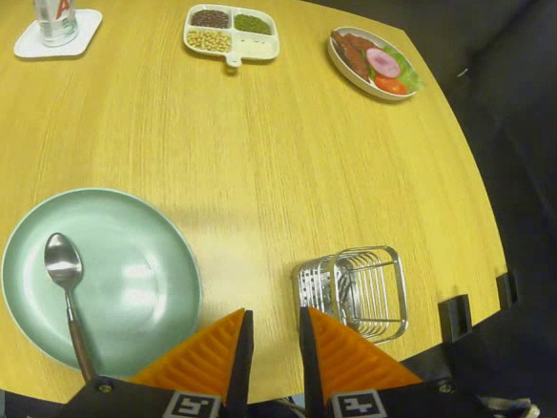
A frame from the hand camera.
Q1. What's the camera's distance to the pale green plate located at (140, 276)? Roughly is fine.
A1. 0.27 metres

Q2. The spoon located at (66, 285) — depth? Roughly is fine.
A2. 0.23 metres

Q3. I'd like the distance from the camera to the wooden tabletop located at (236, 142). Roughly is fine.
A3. 0.38 metres

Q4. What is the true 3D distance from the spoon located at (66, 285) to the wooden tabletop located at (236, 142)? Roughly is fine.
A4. 0.28 metres

